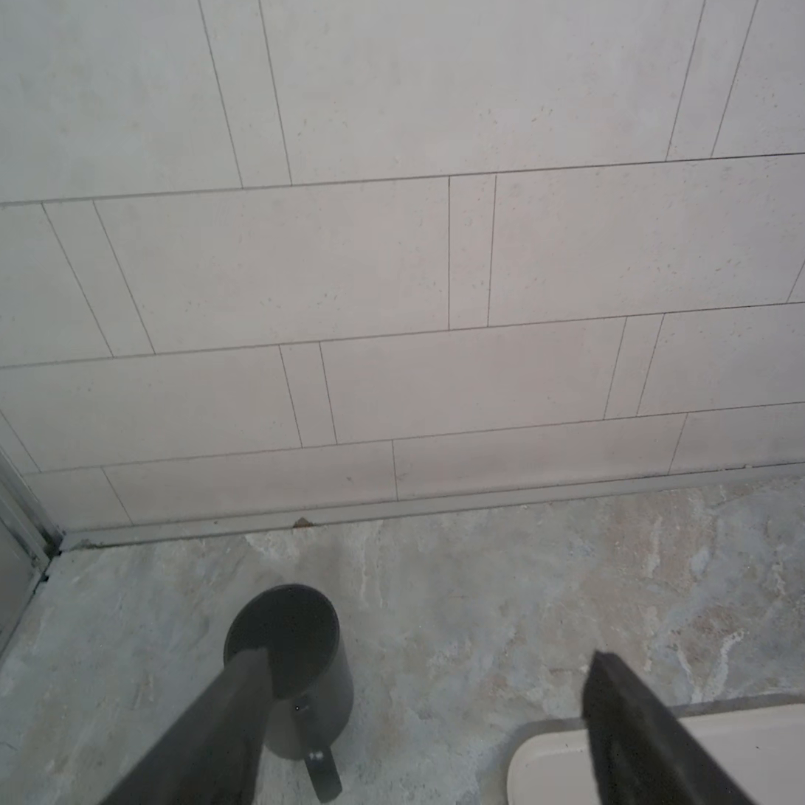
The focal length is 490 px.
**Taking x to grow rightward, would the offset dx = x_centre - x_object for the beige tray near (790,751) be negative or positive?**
Negative

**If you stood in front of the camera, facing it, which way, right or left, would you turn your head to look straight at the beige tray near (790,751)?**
Left

